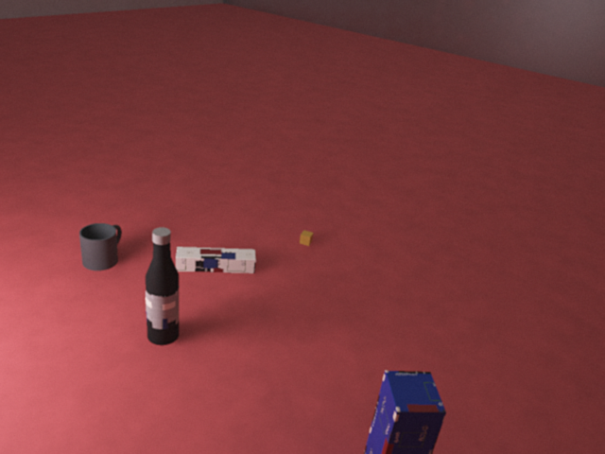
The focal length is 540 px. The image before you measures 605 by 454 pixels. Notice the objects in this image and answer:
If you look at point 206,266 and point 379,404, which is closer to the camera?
point 379,404

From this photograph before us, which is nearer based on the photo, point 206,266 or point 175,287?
point 175,287

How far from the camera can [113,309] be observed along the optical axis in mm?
1092

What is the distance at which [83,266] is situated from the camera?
1.207 m

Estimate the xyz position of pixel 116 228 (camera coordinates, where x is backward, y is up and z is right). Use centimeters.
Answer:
(-124.8, -0.3, -42.9)

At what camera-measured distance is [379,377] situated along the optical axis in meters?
1.010

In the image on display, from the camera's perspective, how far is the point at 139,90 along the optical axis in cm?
237.7

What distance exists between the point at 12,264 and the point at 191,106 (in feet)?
4.074

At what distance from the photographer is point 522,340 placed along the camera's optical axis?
45.56 inches

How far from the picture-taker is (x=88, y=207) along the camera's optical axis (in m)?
1.437

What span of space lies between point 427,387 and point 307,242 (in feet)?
2.288

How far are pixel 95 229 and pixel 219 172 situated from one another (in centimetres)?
56.6

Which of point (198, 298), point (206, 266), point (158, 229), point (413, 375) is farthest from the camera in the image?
point (206, 266)

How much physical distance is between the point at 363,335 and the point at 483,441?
30.3cm

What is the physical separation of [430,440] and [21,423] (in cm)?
61.7

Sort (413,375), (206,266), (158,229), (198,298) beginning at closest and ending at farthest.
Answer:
(413,375) → (158,229) → (198,298) → (206,266)

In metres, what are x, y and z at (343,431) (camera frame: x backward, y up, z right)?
(-0.893, -0.338, 0.068)

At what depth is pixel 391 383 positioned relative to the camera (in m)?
0.733

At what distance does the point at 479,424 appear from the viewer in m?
0.940

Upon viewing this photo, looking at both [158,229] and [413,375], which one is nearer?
[413,375]

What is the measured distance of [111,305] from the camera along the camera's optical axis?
1101mm

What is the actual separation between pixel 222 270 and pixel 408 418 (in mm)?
649

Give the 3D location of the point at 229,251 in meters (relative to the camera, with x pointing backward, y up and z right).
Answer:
(-1.260, -0.056, -0.171)
